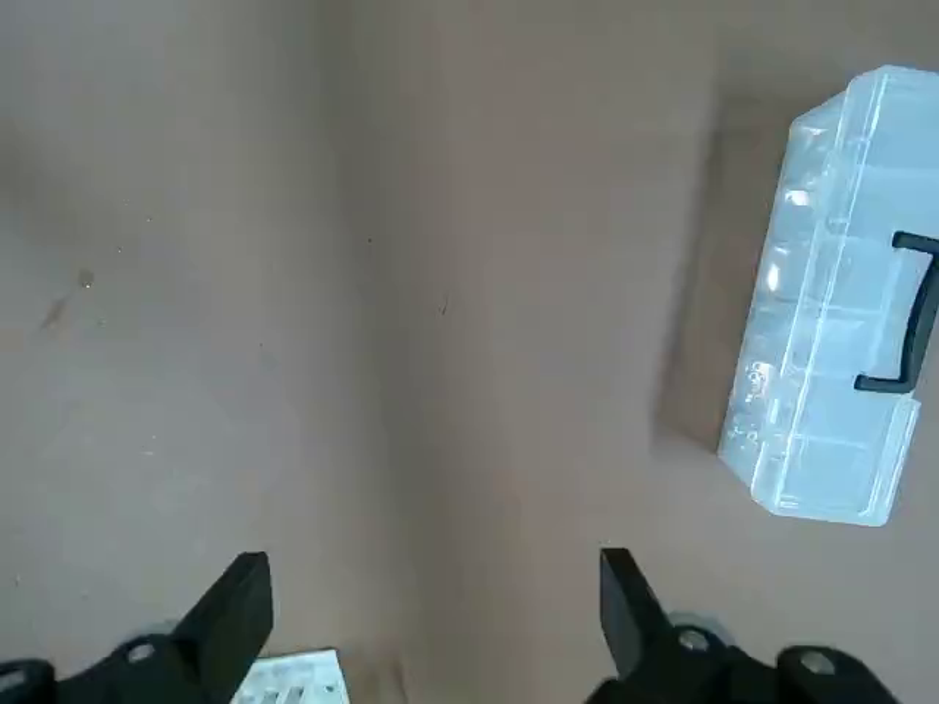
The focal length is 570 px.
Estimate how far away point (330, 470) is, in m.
0.606
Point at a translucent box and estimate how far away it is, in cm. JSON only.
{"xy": [823, 409], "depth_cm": 47.5}
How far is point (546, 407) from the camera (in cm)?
58.8
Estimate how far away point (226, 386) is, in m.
0.593
